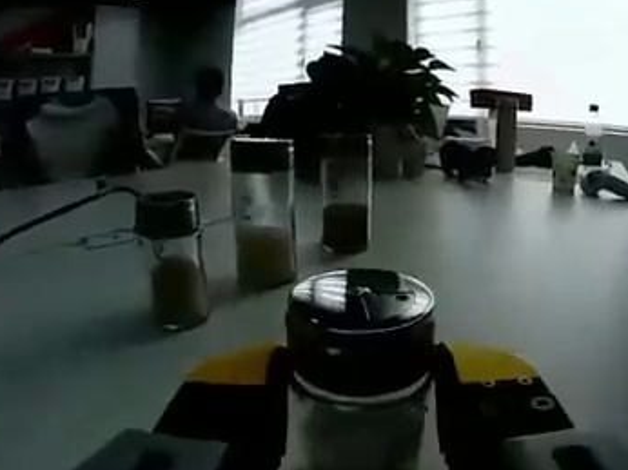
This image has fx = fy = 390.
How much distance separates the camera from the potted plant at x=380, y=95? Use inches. about 34.6 in
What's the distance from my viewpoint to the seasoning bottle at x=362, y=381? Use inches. about 3.8 in
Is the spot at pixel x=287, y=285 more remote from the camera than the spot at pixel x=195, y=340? yes
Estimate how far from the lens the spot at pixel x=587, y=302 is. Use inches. about 10.0 in
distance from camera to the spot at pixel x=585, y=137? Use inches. about 69.1 in
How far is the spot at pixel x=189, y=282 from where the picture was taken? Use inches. about 9.8 in
